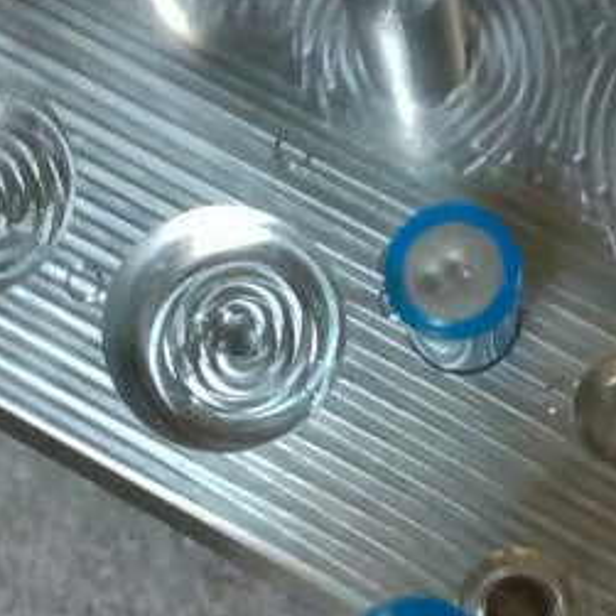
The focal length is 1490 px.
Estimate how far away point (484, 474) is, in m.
0.241
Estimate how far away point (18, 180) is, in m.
0.254
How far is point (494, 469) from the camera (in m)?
0.241
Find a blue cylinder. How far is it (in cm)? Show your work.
Position in the image: (450, 263)
Endpoints: (386, 287), (521, 287)
Size in the image = 521 - 386 = 135 px
Physical size ≈ 1.8 cm
Distance = focal length · physical size / size in the image = 1490 · 1.8 / 135 = 19.9 cm
